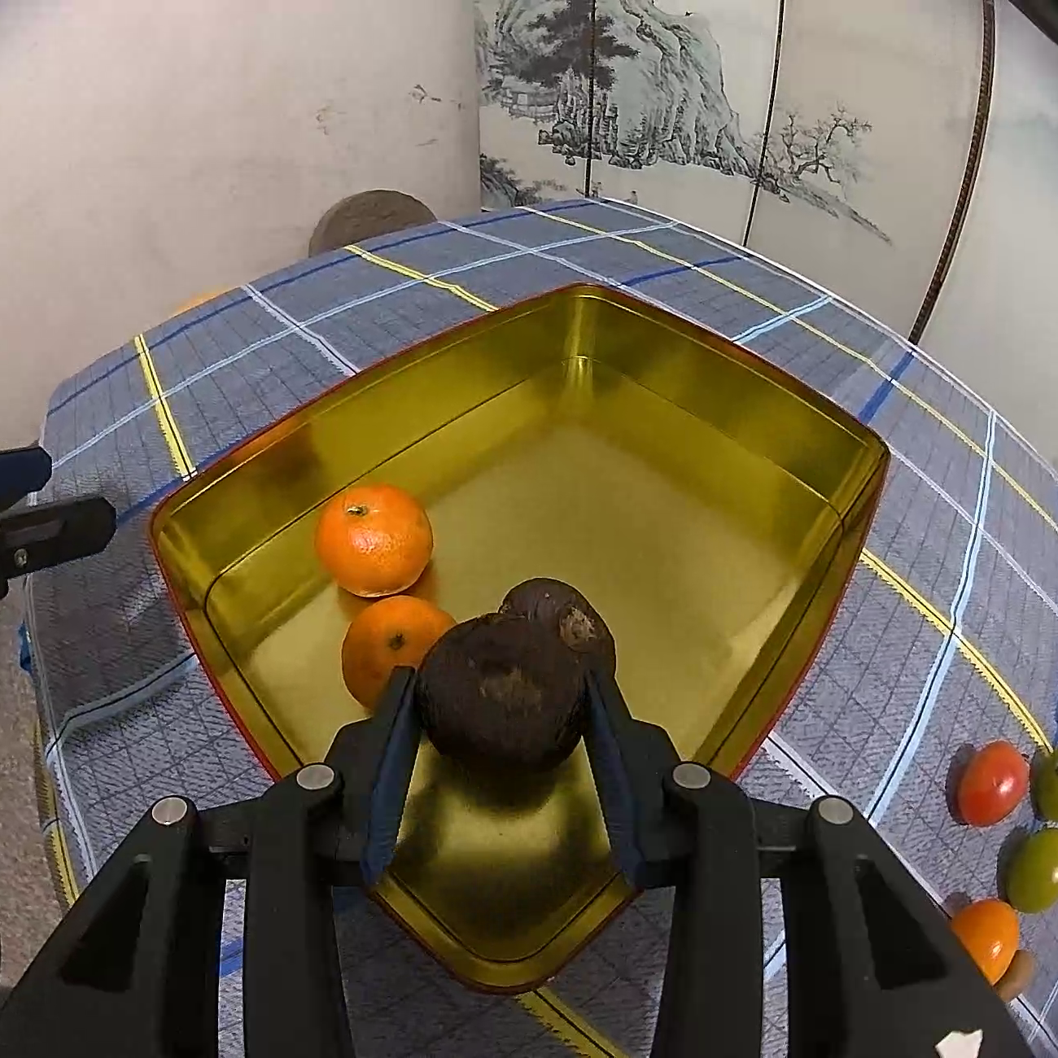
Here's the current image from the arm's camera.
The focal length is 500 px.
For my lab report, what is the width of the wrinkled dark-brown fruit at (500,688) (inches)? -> 1.4 in.
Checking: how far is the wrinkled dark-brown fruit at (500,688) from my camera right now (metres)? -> 0.103 m.
